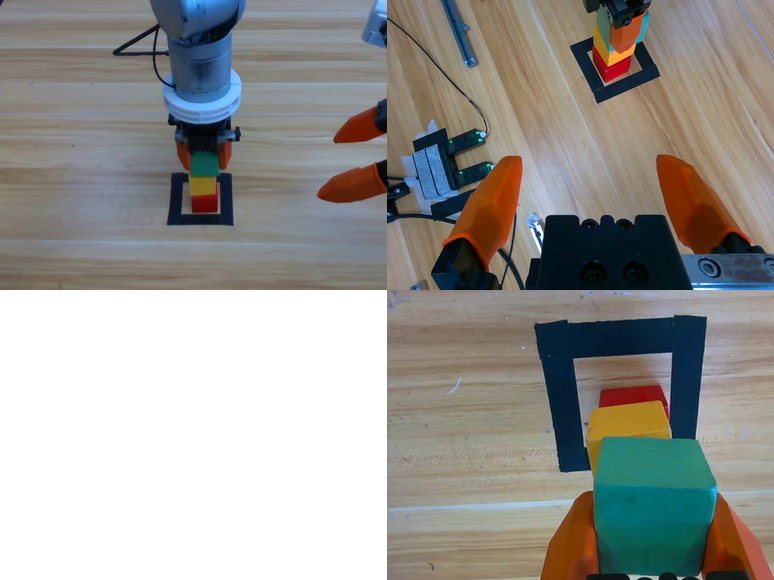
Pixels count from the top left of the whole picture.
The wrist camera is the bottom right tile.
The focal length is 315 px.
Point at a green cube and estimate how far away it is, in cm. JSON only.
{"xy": [653, 506], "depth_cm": 10.7}
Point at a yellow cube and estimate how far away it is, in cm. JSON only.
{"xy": [628, 427], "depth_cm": 14.6}
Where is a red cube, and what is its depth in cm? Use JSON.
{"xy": [632, 396], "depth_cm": 19.2}
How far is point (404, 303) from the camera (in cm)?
17.7
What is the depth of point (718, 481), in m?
0.252
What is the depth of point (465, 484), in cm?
24.6
